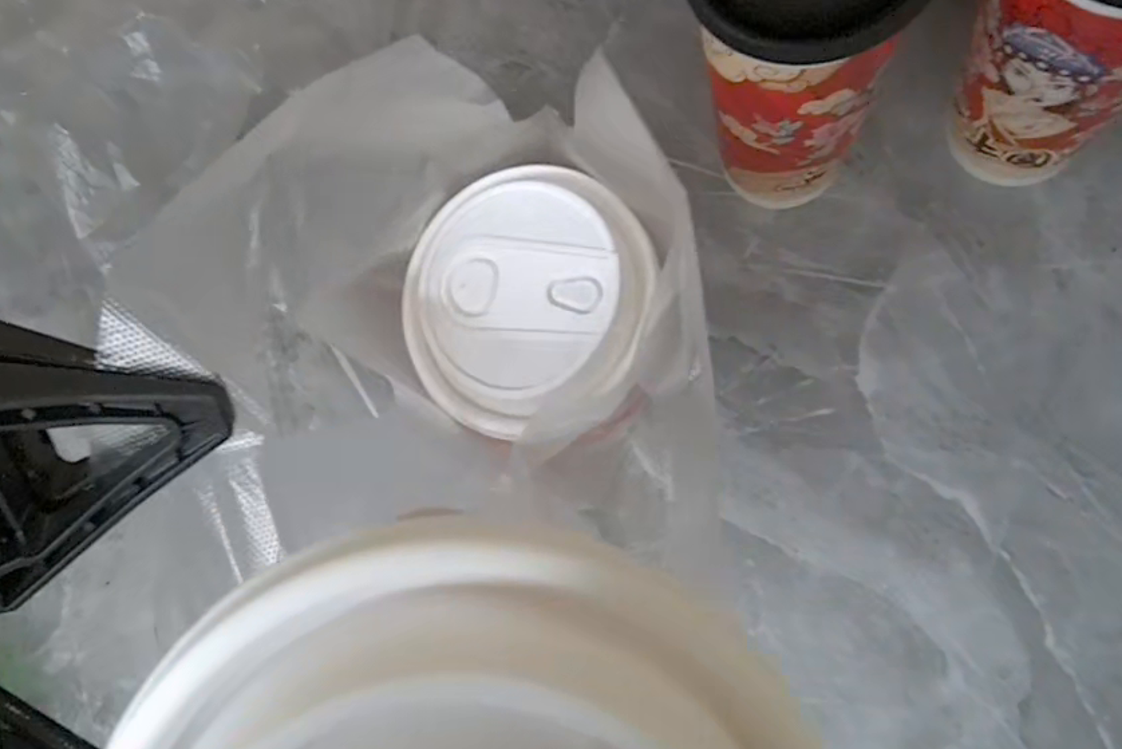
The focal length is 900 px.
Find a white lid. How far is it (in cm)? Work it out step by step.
Position in the image: (530, 264)
Edges: (406, 279), (643, 323)
Apparent size = √((643 − 406)² + (323 − 279)²) = 241 px
True size ≈ 8.2 cm
Depth = focal length × true size ÷ apparent size = 900 × 8.2 ÷ 241 = 30.6 cm
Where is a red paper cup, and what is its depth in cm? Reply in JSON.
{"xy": [1066, 63], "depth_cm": 31.9}
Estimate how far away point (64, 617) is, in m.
0.547
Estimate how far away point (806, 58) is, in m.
0.297
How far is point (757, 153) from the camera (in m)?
0.395
